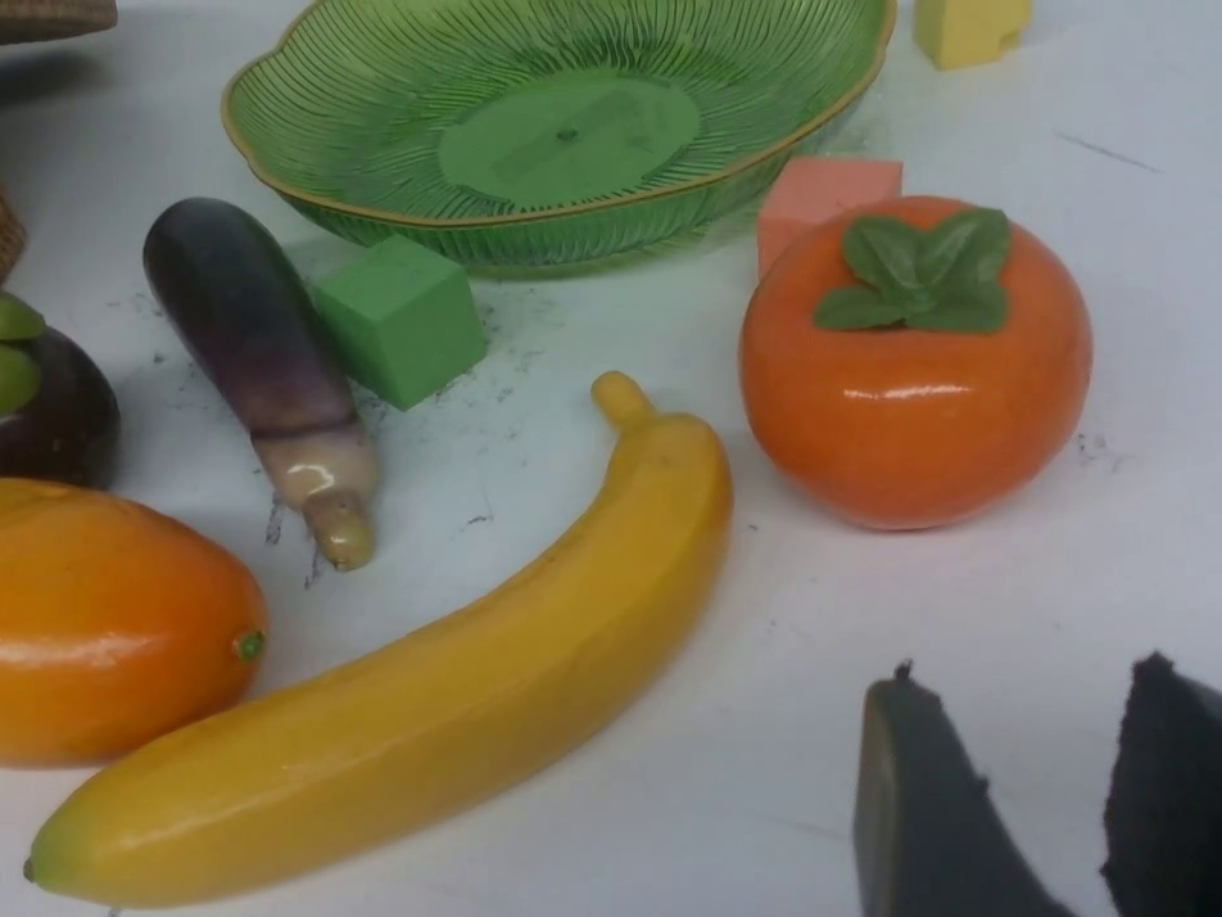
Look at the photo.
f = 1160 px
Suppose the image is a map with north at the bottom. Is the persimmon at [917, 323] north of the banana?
no
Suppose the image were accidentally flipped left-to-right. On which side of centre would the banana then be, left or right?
right
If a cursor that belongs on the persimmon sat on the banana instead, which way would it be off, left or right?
left
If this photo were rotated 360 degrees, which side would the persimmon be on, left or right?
right
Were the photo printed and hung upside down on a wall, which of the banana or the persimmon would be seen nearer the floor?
the persimmon
